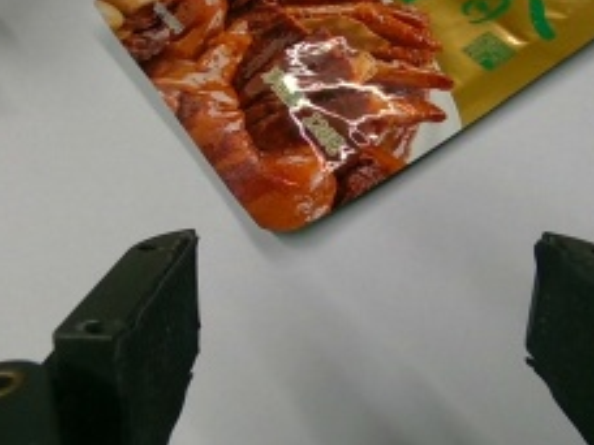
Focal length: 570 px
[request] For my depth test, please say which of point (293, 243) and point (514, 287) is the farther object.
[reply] point (293, 243)
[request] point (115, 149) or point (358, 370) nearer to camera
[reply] point (358, 370)
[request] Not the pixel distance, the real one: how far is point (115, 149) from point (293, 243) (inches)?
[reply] about 3.4 in
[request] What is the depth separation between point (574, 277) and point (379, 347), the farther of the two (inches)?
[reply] about 2.5 in
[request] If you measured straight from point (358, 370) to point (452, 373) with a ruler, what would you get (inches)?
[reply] about 0.9 in
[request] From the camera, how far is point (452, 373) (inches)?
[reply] about 5.6 in
